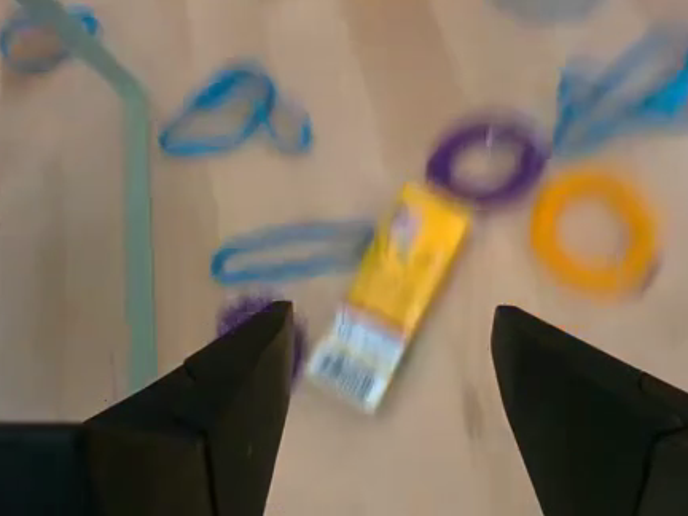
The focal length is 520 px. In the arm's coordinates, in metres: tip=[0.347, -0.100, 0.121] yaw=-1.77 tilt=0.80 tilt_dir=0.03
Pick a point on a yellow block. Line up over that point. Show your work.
Yellow block: at (394, 287)
Going straight down, the gripper lands at: (433, 394)
Gap right in the image ≈ -0.013 m
Gap up in the image ≈ 0.044 m
Image right, in the arm's axes = (cos(yaw), sin(yaw)) = (cos(-1.77), sin(-1.77)) = (-0.198, -0.980)
Image up, in the arm's axes = (-sin(yaw), cos(yaw)) = (0.980, -0.198)
Move = gap right · image right + gap up · image up = -0.013 · (-0.198, -0.980) + 0.044 · (0.980, -0.198) = (0.046, 0.004) m
New position = tip + move = (0.347, -0.100) + (0.046, 0.004) = (0.393, -0.096) m
Distance to move = √(0.046² + 0.004²) = 0.046 m
Lined up to begin with (within 0.02 m)? 0.046 ≥ 0.02, so no
